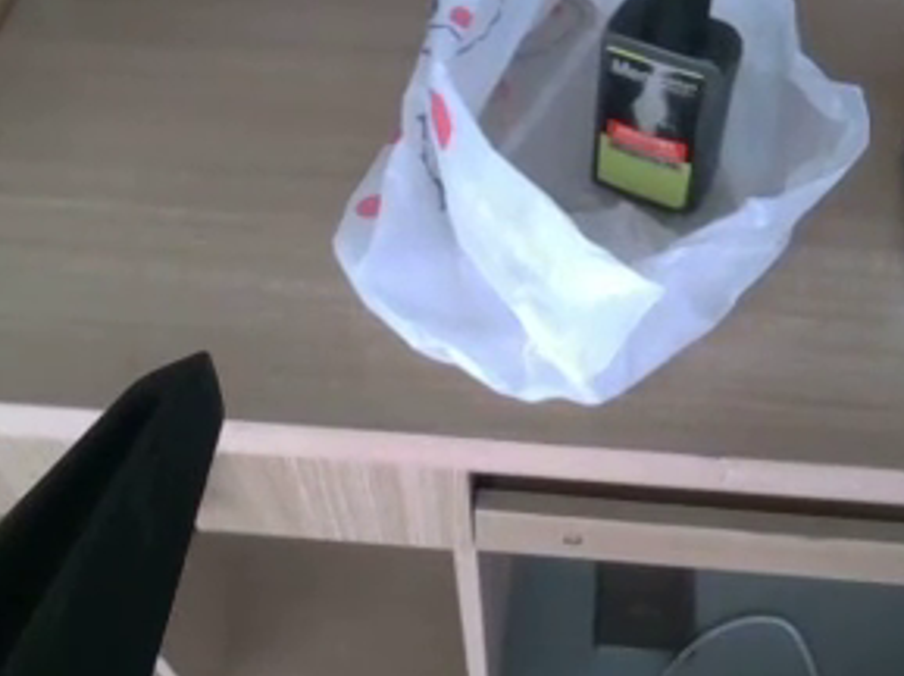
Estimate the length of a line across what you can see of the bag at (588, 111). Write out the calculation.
Physical size ≈ 18.6 cm
Opposite edges: (430, 17), (793, 233)
Apparent size = √((793 − 430)² + (233 − 17)²) = 422 px
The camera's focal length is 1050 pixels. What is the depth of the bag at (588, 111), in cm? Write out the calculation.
Distance from the camera = focal length × physical size / apparent size = 1050 × 18.6 / 422 = 46.3 cm
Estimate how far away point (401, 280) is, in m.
0.47
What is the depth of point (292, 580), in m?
1.07
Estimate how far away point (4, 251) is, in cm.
53.2
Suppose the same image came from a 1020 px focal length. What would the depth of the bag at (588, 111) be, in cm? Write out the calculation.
Distance from the camera = focal length × physical size / apparent size = 1020 × 18.6 / 422 = 45.0 cm
